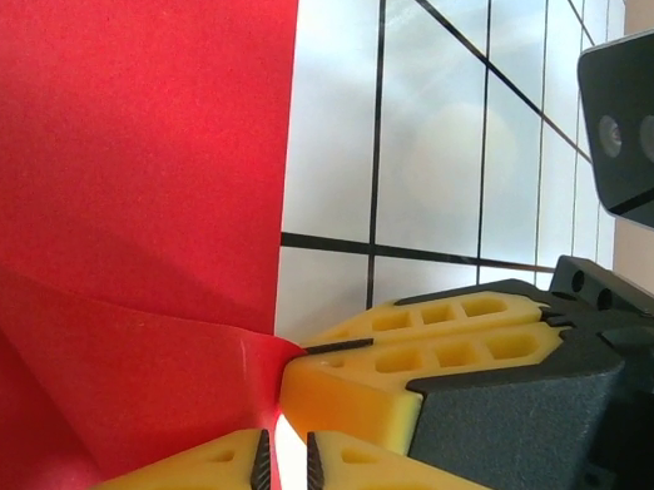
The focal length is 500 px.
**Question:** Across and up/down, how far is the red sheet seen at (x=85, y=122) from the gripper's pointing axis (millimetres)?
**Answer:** 40 mm left; 56 mm up

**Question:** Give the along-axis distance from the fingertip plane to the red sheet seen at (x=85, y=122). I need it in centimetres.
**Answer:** around 3.0 cm

